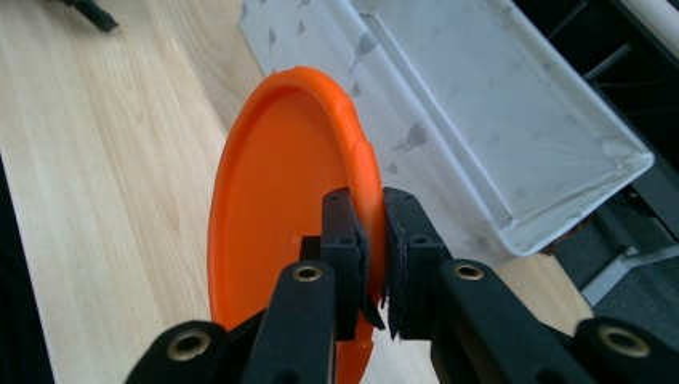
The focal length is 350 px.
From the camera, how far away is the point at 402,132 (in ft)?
0.947

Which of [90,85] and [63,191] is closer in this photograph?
[63,191]

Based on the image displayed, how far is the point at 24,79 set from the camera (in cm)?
38.0

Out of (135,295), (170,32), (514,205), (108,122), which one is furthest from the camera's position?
(514,205)

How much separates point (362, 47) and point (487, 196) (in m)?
0.339

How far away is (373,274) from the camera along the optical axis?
0.092 meters

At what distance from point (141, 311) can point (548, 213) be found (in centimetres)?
48.3

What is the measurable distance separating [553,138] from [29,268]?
1.942 ft

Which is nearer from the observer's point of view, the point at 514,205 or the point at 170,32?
the point at 170,32

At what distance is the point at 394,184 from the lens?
31.7cm

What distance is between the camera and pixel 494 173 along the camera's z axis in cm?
54.1

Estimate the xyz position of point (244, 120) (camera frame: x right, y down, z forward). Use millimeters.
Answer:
(-58, -44, 215)

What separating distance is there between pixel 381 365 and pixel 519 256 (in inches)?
8.01

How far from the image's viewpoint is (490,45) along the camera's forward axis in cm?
48.9

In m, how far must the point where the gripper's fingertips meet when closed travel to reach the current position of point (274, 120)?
0.110

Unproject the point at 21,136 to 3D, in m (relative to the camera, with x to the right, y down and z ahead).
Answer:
(-0.322, -0.056, 0.351)

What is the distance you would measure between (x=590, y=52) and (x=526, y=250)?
5.849 ft

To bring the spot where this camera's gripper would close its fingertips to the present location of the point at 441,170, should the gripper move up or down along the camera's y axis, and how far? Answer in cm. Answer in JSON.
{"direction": "up", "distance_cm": 2.3}

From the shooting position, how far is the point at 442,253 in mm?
76

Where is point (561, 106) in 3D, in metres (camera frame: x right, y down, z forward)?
(0.283, -0.109, 0.439)

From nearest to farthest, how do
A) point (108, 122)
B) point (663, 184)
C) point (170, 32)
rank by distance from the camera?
point (108, 122) < point (170, 32) < point (663, 184)

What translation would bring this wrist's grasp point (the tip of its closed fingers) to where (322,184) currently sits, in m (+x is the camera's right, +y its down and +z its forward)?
(-0.017, -0.010, 0.056)

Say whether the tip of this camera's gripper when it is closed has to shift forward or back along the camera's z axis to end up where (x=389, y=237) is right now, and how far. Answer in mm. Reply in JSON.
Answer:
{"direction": "back", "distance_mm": 24}

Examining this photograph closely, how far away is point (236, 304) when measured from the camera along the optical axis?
0.223 m

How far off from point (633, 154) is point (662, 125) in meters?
1.419

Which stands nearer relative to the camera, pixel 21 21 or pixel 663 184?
pixel 21 21

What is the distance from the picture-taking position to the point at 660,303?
1.591 metres
